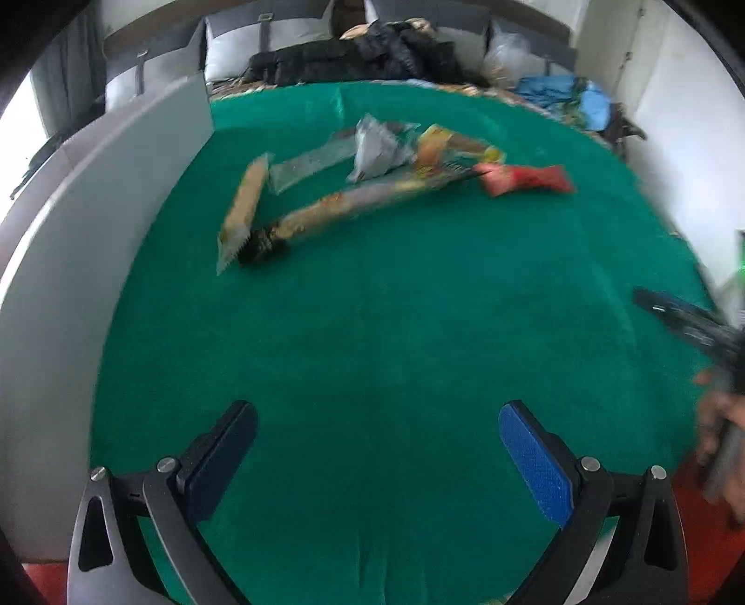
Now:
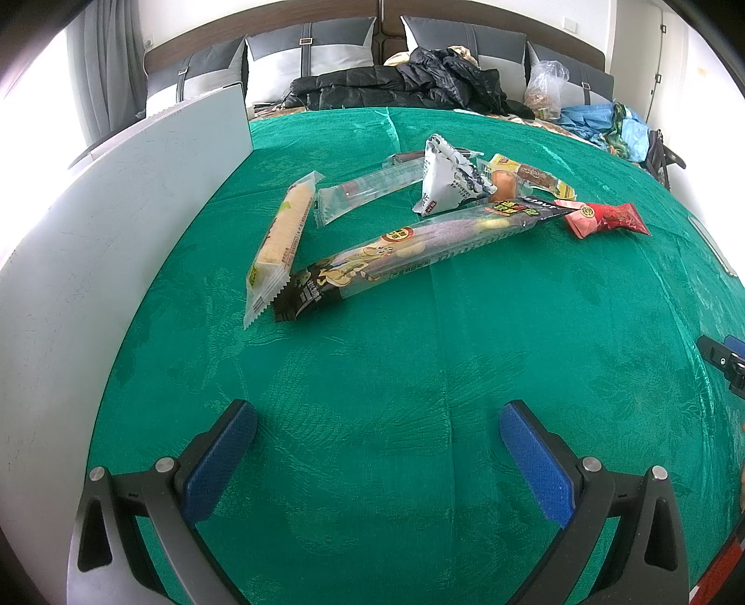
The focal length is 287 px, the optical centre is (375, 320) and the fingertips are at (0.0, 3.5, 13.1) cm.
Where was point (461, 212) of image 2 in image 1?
[386, 178]
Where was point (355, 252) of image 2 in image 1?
[298, 212]
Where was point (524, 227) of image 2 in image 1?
[434, 188]
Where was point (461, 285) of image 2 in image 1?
[384, 233]
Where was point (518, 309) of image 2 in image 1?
[429, 251]
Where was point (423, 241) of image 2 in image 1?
[350, 202]
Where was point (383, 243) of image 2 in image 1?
[319, 205]
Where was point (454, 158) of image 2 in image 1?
[381, 135]
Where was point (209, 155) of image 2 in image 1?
[178, 141]
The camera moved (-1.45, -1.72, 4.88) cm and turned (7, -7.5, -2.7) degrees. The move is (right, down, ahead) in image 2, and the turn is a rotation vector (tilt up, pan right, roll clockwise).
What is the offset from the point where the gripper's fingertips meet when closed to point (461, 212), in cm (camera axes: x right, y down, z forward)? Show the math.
Same point in image 1: (386, 178)
Lens distortion: too large to triangulate
Estimated depth: about 16.8 cm
Right of the camera: about 5.5 cm
Down from the camera: about -6.9 cm
From the fingertips = (right, down, depth) - fingertips = (5.5, -6.9, 16.8) - (0.0, 3.5, 13.1) = (5.5, -10.4, 3.7) cm
Would the fingertips close on that exact spot? no
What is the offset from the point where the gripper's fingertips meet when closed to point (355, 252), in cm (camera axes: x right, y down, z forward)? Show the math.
Same point in image 1: (298, 212)
Lens distortion: too large to triangulate
Estimated depth: about 14.5 cm
Right of the camera = (x - centre x) * depth / focal length = (355 - 375) * 14.5 / 287 = -1.0 cm
Down from the camera = (y - centre y) * depth / focal length = (252 - 320) * 14.5 / 287 = -3.4 cm
From the fingertips = (right, down, depth) - fingertips = (-1.0, -3.4, 14.5) - (0.0, 3.5, 13.1) = (-1.0, -6.9, 1.4) cm
Would the fingertips close on that exact spot? no
